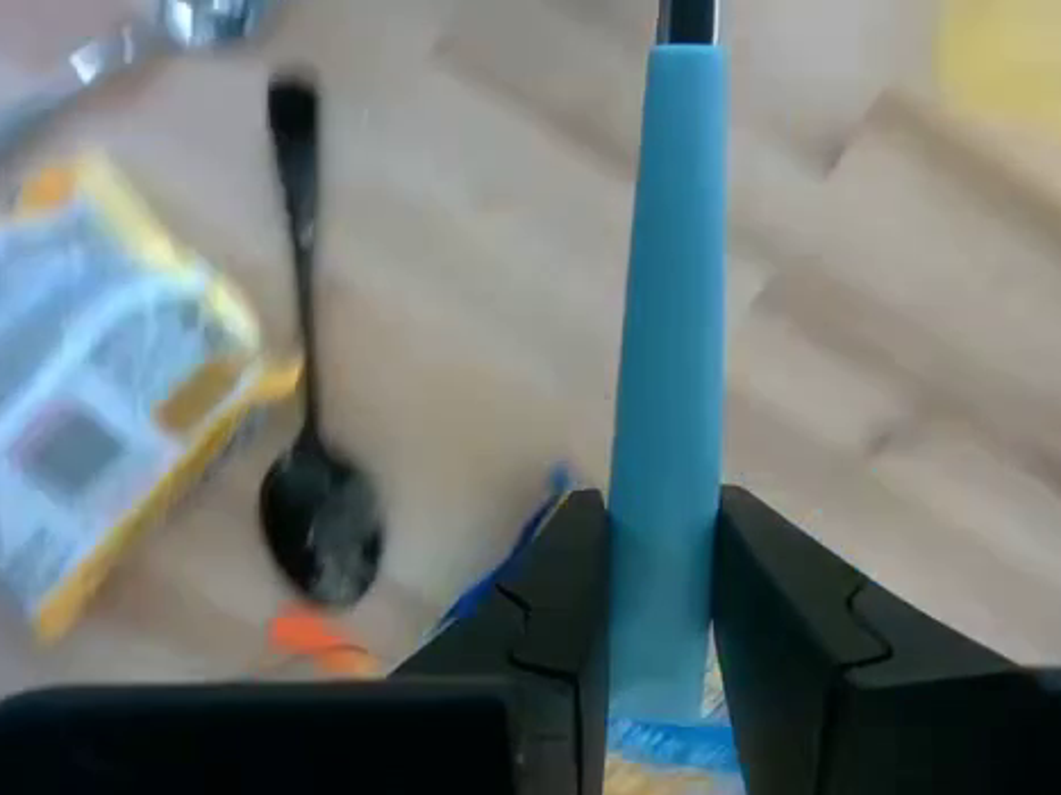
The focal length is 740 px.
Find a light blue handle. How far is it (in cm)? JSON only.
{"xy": [673, 355], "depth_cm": 9.6}
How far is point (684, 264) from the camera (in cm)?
9.7
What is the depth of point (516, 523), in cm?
29.1
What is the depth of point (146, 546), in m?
0.284
